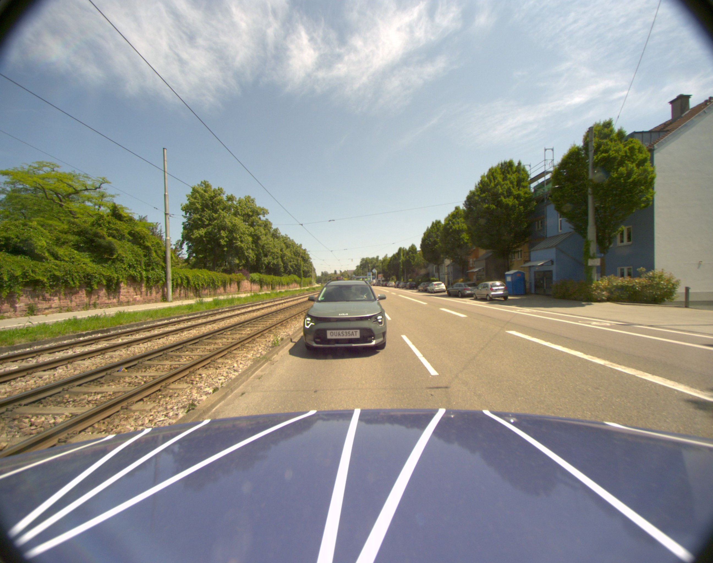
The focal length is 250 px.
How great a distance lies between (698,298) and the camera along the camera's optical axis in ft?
49.8

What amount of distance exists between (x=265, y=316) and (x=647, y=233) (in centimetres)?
2313

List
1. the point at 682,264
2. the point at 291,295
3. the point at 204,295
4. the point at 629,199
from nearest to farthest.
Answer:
the point at 629,199
the point at 682,264
the point at 204,295
the point at 291,295

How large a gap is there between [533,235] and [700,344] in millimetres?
22646

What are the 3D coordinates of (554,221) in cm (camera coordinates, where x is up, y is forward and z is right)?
(537, 2161, 1696)

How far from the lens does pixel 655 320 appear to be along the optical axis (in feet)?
32.5

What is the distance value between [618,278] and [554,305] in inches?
157

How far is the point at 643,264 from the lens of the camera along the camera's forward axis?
15781mm

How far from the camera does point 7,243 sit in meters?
10.9

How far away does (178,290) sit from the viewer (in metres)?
20.7

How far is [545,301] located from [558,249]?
5.36m

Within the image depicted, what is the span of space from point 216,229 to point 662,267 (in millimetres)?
44321

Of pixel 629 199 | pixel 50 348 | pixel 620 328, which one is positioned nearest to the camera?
pixel 50 348

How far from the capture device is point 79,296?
1312 centimetres

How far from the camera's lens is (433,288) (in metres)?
34.8

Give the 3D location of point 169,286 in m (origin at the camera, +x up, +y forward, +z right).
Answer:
(-0.16, 18.86, -14.18)

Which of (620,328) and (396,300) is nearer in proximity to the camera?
(620,328)

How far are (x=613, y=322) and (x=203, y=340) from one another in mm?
14820

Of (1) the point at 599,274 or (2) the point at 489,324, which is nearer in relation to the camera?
(2) the point at 489,324

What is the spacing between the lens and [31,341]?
6798 mm

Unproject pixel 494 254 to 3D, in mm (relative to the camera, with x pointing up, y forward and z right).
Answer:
(3131, 26729, 14573)

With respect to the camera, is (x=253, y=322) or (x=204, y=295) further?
(x=204, y=295)

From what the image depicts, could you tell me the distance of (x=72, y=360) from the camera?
608cm
